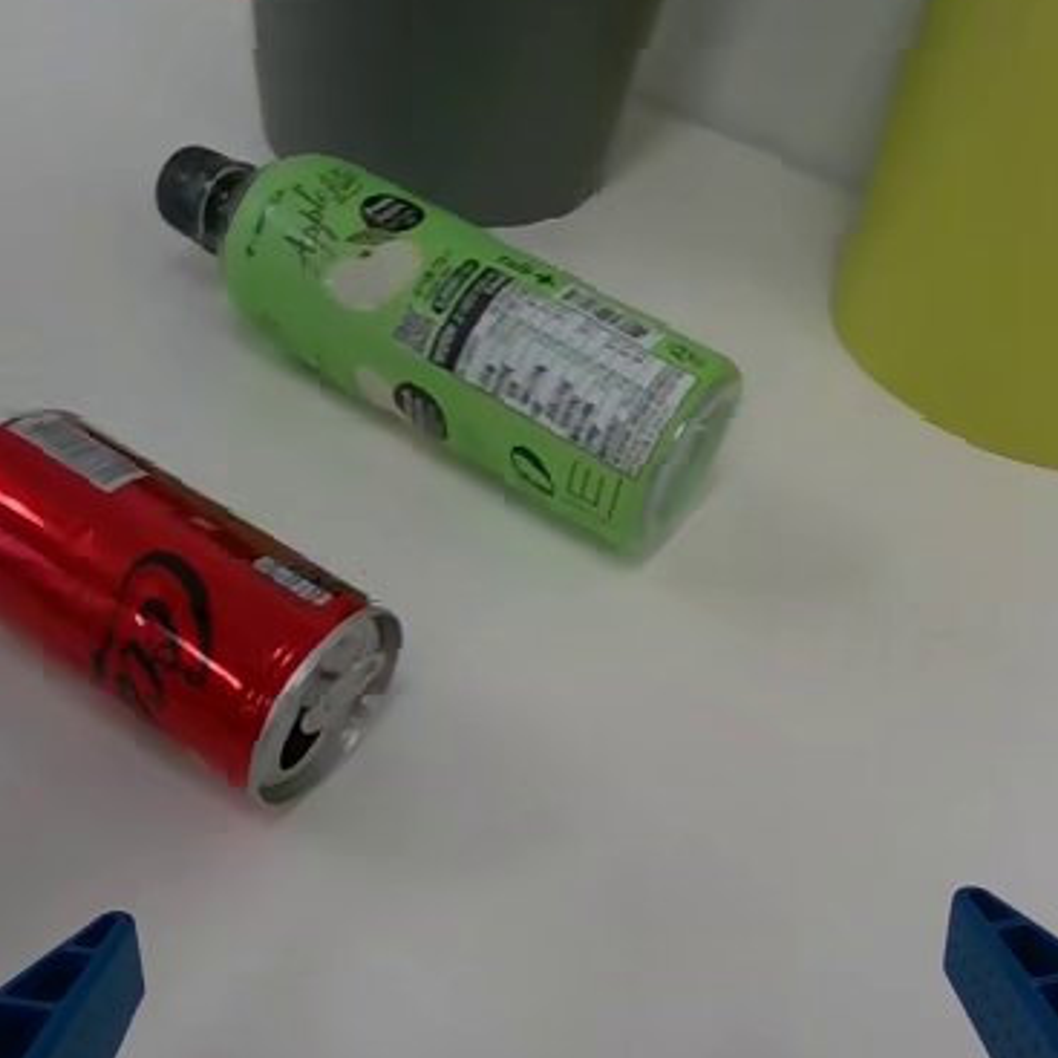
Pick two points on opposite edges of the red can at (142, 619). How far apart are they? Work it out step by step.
True span ~ 4.7 cm
Endpoints: (98, 684), (219, 508)
Apparent span = sqrt((219 - 98)**2 + (684 - 508)**2) = 214 px
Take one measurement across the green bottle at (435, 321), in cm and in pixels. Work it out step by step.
True span ~ 6.1 cm
Endpoints: (388, 411), (483, 232)
Apparent span = sqrt((483 - 388)**2 + (411 - 232)**2) = 203 px
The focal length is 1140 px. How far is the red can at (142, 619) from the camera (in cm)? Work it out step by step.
Depth = focal length * true span / apparent span = 1140 * 4.7 / 214 = 25.0 cm
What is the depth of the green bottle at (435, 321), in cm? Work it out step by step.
Depth = focal length * true span / apparent span = 1140 * 6.1 / 203 = 34.3 cm
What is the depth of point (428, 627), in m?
0.316
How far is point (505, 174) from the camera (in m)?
0.462
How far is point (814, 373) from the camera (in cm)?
44.6
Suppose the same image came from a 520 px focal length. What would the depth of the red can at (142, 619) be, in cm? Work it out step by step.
Depth = focal length * true span / apparent span = 520 * 4.7 / 214 = 11.4 cm
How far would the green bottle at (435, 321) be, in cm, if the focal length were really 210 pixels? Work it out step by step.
Depth = focal length * true span / apparent span = 210 * 6.1 / 203 = 6.3 cm
